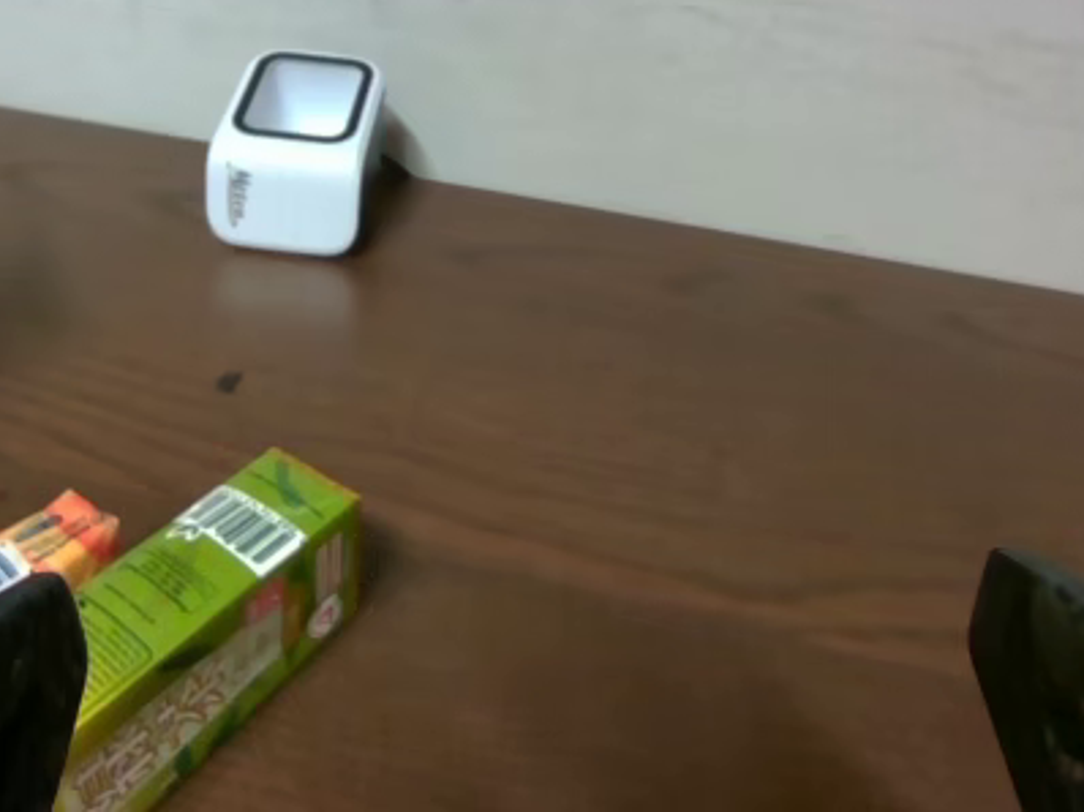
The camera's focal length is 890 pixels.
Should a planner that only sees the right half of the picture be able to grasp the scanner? no
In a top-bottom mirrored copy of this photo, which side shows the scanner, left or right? left
